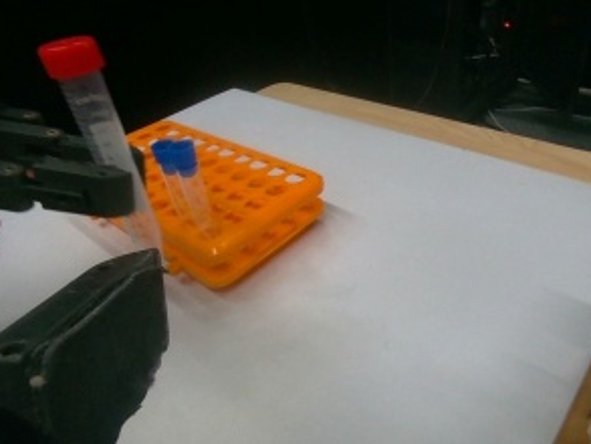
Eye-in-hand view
- What would you say the width of the red cap is?
- 1.3 cm
- What's the distance from my viewpoint to the orange rack?
(a) 56.0 cm
(b) 14.2 cm
(c) 35.5 cm
(d) 22.4 cm
- c
- Length of the straight line joining the red cap at x=71, y=57 and the orange rack at x=265, y=190?
(a) 19.4 cm
(b) 28.4 cm
- a
- Tell me the distance from the camera to the red cap.
(a) 16.8 cm
(b) 31.1 cm
- a
